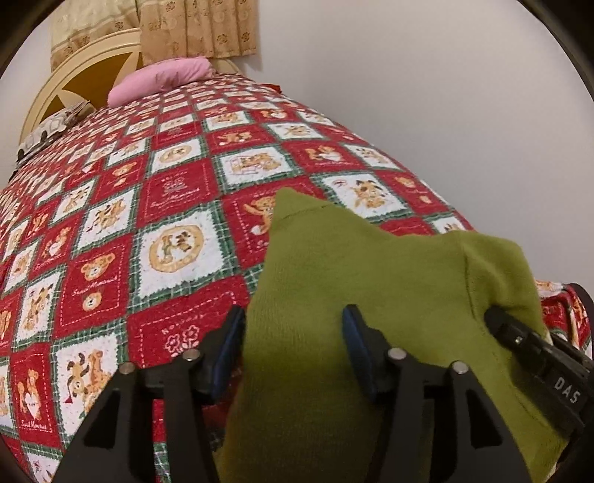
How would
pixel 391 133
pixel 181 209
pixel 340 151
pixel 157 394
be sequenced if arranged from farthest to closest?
pixel 391 133 > pixel 340 151 > pixel 181 209 > pixel 157 394

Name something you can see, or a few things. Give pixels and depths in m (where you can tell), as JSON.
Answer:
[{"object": "small olive-green knit garment", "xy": [357, 268], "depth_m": 0.137}, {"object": "pink pillow", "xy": [163, 79], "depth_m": 0.688}, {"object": "patterned pillow", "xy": [52, 129]}, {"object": "cream headboard", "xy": [92, 60]}, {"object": "white wall", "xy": [446, 111], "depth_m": 0.717}]

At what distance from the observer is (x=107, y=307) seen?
0.430 feet

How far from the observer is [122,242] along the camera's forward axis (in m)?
0.17

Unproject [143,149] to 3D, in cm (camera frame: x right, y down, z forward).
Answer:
(-24.6, -17.8, 29.7)

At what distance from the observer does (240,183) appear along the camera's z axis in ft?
0.74

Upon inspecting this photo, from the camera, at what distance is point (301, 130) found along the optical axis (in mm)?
341

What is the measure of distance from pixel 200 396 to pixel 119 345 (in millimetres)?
101

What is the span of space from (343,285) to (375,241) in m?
0.04

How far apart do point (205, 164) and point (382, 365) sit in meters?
0.27

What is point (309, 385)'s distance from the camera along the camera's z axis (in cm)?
9.3

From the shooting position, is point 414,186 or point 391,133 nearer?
point 414,186

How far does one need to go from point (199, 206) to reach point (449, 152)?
1145 mm

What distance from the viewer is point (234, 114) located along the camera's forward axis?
37.9 cm

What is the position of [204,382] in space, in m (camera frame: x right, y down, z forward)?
(-0.029, 0.043, 0.065)

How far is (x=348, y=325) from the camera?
0.337 ft

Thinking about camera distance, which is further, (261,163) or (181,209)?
(261,163)

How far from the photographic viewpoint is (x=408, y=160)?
3.527 ft
